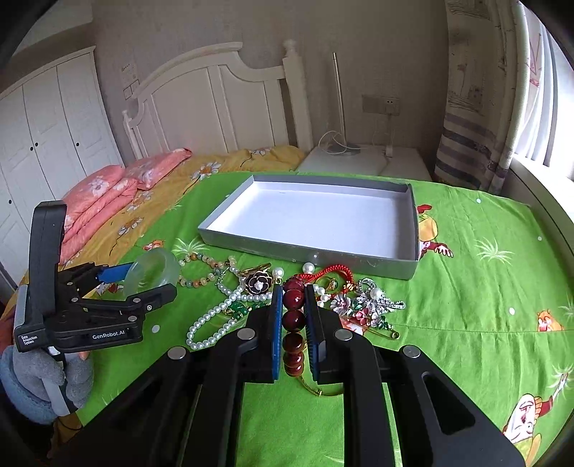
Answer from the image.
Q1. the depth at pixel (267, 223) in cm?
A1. 33.9

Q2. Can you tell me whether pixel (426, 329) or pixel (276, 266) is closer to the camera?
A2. pixel (426, 329)

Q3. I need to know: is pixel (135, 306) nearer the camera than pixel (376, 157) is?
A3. Yes

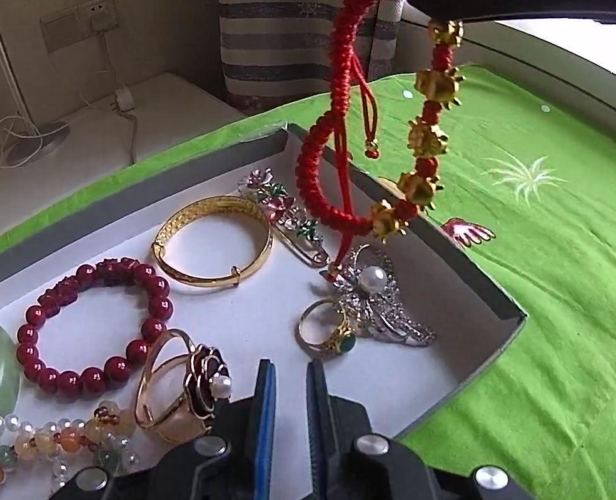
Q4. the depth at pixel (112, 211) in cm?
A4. 19.1

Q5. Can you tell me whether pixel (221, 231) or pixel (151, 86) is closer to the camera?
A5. pixel (221, 231)

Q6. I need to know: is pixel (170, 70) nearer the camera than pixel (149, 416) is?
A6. No

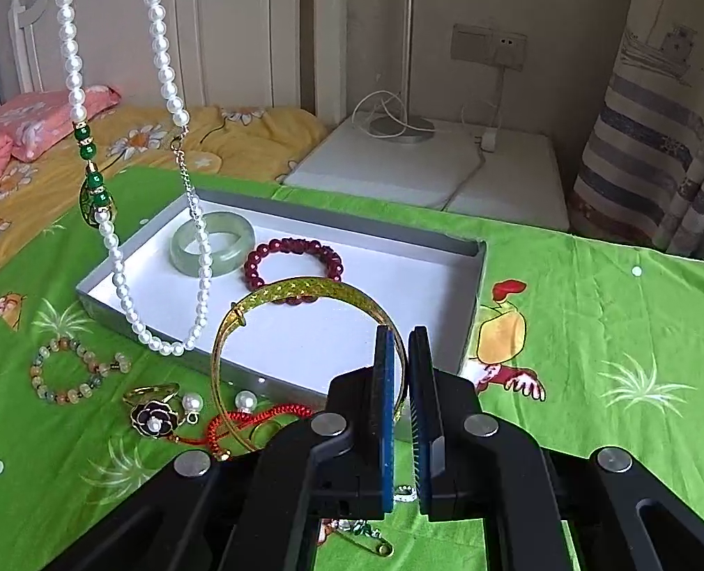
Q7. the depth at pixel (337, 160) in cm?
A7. 83.9

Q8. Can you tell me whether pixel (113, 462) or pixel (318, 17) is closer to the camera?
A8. pixel (113, 462)

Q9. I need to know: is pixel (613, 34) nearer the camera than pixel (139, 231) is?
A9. No

